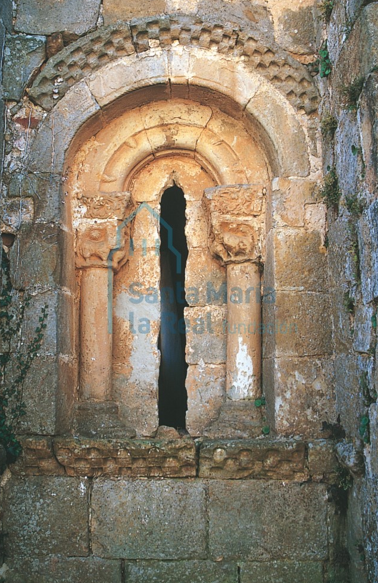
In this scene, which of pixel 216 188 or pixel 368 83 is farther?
pixel 216 188

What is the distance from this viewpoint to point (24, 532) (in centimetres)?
452

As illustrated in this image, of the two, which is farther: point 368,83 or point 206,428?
point 206,428

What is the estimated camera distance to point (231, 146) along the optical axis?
5.24 m

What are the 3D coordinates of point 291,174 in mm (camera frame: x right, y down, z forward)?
(805, -914, 4926)

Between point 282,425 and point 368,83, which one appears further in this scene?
point 282,425

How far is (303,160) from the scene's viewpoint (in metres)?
4.93

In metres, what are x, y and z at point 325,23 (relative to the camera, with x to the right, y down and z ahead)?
(1.08, -2.12, 4.93)

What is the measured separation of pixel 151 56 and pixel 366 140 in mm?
2006

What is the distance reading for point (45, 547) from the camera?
4.50m

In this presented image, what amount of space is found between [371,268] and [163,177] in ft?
7.32

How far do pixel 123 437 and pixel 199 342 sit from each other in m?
0.97

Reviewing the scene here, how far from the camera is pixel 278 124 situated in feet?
16.3

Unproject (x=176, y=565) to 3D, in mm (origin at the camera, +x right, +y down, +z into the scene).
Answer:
(-86, 1898, 4484)

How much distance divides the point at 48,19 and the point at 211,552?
4236mm

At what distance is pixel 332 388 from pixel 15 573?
2.58 m

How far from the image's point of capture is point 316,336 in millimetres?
4739

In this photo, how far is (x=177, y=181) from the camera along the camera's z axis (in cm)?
545

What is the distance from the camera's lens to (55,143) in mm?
4901

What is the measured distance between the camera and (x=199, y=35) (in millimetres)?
5027

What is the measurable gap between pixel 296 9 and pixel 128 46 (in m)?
1.43
